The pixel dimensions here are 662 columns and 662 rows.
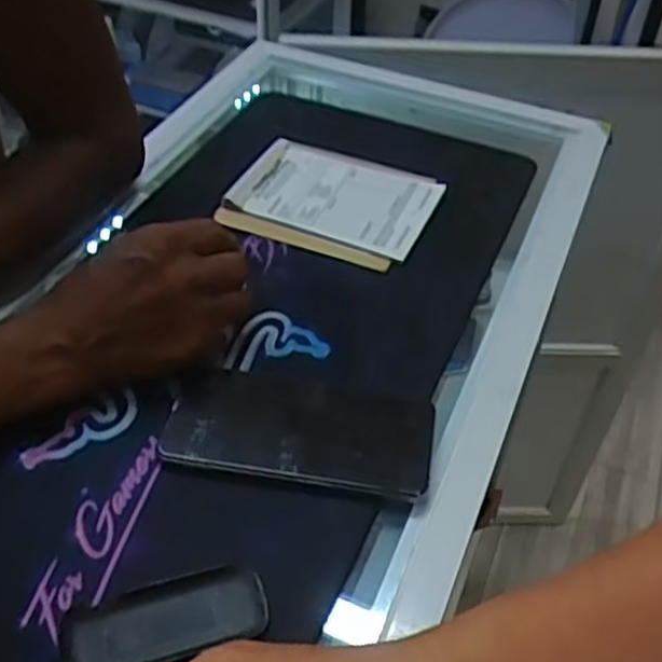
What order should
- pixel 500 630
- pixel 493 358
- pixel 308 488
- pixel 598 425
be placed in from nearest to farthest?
pixel 500 630 < pixel 308 488 < pixel 493 358 < pixel 598 425

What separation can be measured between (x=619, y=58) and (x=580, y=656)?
87.1 centimetres

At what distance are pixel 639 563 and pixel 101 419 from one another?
33.7cm

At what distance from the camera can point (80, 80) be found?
0.592m

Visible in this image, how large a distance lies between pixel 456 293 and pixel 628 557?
30.0cm

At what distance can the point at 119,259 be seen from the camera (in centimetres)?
49.4

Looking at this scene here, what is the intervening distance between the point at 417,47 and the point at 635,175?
0.424 m

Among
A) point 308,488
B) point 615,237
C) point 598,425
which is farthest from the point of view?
point 598,425

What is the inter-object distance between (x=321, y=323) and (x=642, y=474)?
1.421 metres

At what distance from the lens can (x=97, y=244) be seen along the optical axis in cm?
68.4

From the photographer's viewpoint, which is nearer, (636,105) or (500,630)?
(500,630)

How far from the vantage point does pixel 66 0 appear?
1.836 feet

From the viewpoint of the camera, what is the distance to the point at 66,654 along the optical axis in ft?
1.308

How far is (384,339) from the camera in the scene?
57.8cm

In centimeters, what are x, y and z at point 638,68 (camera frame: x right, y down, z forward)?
(41.5, -35.4, 101.9)

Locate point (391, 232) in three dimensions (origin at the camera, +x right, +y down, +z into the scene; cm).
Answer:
(5.2, -8.4, 65.0)

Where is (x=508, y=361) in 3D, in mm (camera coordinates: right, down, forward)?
(126, 22, 541)

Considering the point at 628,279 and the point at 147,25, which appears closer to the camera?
the point at 628,279

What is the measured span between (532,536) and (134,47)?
1.552 metres

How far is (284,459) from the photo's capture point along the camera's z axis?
1.575ft

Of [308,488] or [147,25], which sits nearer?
[308,488]

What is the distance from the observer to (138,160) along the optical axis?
2.136 ft

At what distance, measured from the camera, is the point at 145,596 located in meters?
0.422
